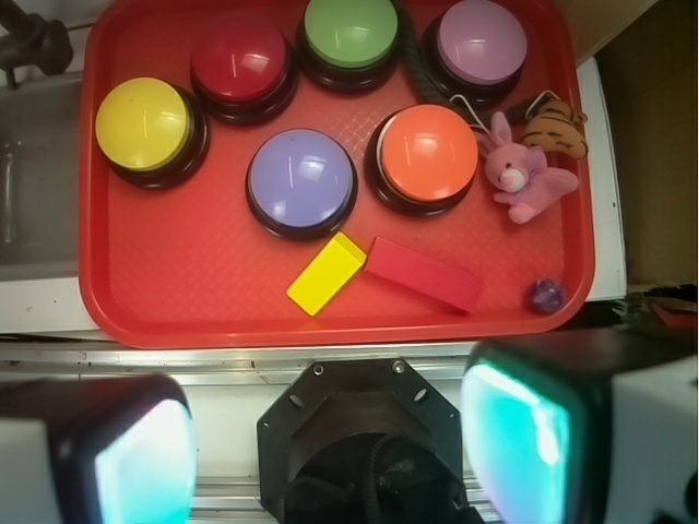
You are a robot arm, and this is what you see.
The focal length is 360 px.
In camera coordinates, point 232,166 has a depth of 11.3 inches.
In camera coordinates, point 354,307 has a depth of 11.3 inches.
In camera coordinates, point 445,316 has a depth of 11.2 inches.
In camera coordinates, the red block seen at 423,274 has a depth of 10.8 inches.
In camera coordinates, the tray seen at 198,318 has a depth of 11.1 inches.
In camera coordinates, point 334,331 has a depth of 10.7 inches.
From the look of it, point 248,391 is 11.0 inches from the camera.
